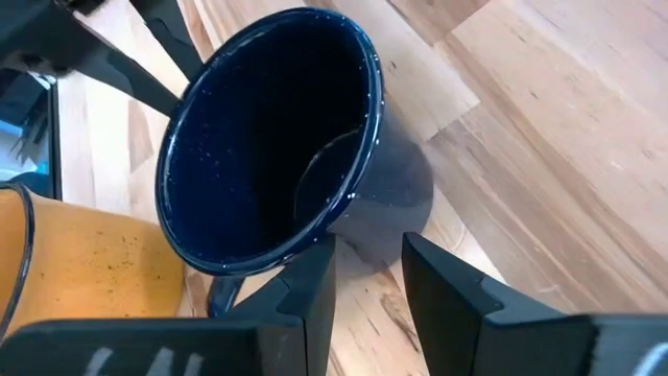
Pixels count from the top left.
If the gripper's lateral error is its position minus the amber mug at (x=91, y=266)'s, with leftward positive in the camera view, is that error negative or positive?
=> negative
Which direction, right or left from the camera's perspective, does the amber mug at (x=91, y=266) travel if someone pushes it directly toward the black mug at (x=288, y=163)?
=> right
